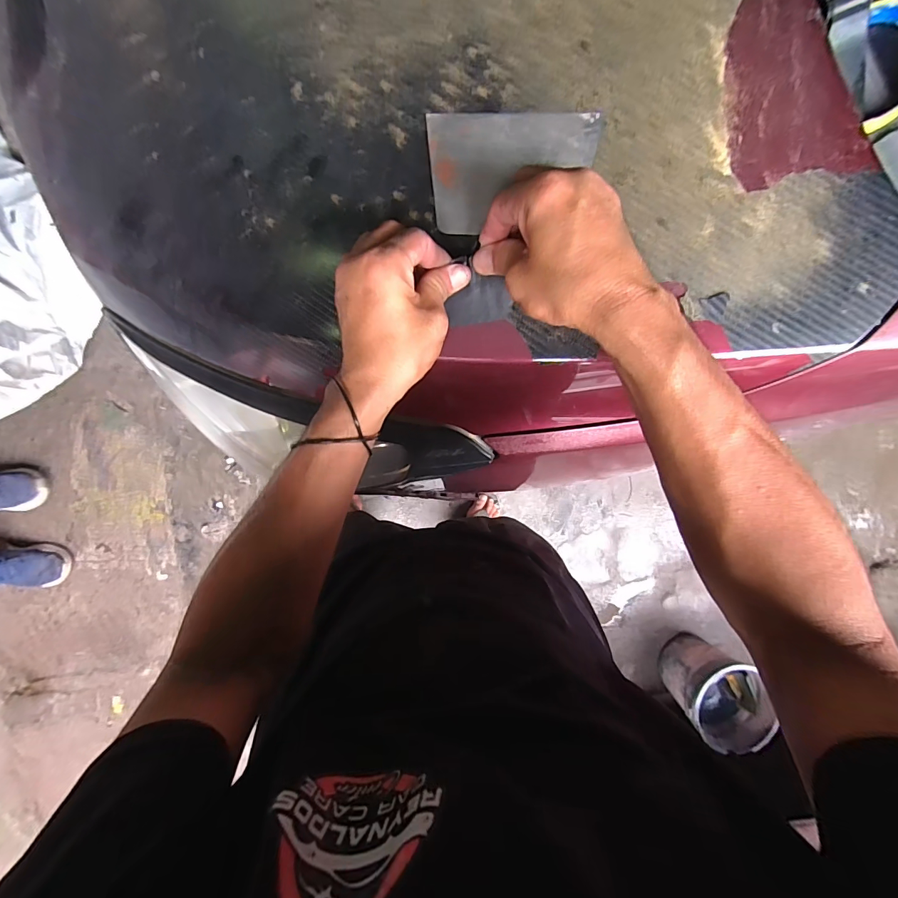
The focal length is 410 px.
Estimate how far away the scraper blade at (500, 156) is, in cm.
34.0
